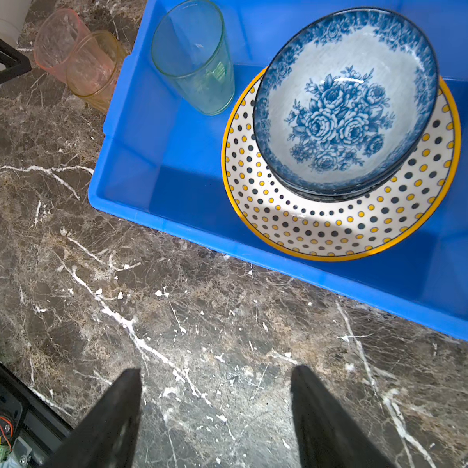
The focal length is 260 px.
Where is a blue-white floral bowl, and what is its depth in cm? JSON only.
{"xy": [347, 91], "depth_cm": 21.8}
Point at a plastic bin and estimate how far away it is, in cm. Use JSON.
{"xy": [441, 280], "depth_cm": 22.8}
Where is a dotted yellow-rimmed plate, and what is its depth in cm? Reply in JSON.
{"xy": [339, 231], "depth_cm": 25.5}
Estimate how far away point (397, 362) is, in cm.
25.8
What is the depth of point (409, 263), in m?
0.261
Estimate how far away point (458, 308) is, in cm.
19.2
